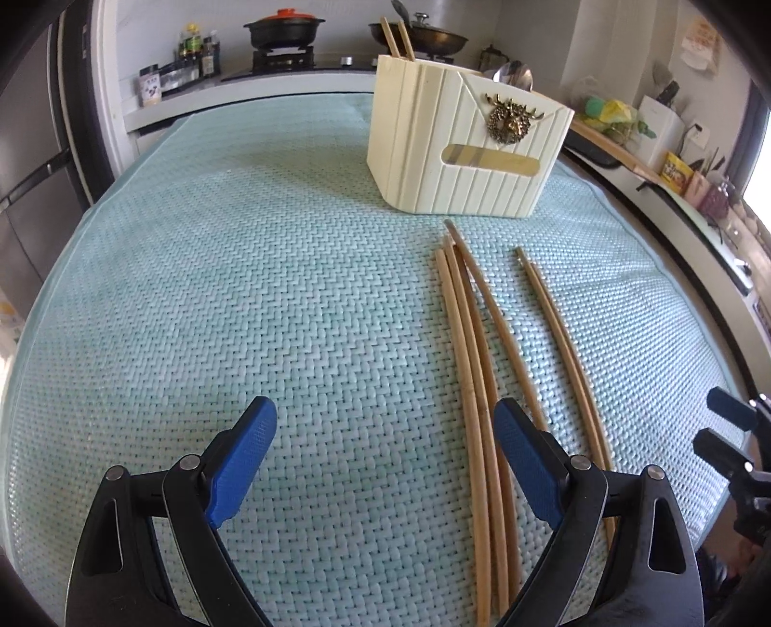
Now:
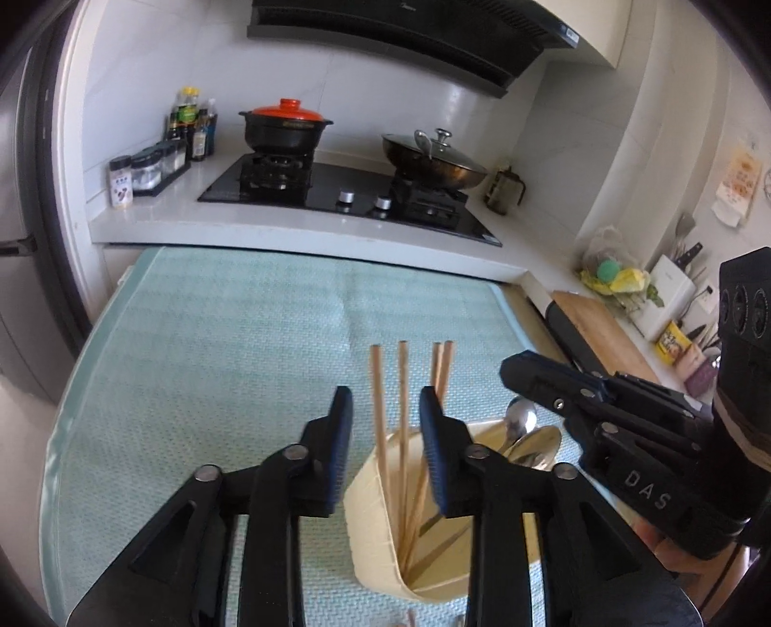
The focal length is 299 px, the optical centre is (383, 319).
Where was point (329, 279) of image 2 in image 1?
[341, 100]
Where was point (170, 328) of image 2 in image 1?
[211, 131]
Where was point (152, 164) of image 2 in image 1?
[175, 70]
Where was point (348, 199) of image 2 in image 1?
[348, 61]
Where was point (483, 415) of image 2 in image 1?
hidden
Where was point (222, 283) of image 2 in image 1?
[252, 110]
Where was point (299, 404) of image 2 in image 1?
[325, 135]
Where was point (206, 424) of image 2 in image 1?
[243, 150]
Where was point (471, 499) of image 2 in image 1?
on the gripper
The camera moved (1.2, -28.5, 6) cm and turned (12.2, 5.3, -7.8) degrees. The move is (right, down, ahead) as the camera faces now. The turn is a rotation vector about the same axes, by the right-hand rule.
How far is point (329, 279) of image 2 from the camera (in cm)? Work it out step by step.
In image 1: (341, 100)
Lens distortion: too large to triangulate
Depth: about 51.5 cm
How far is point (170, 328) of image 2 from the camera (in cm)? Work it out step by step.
In image 1: (211, 131)
Lens distortion: too large to triangulate
Depth: about 33.9 cm
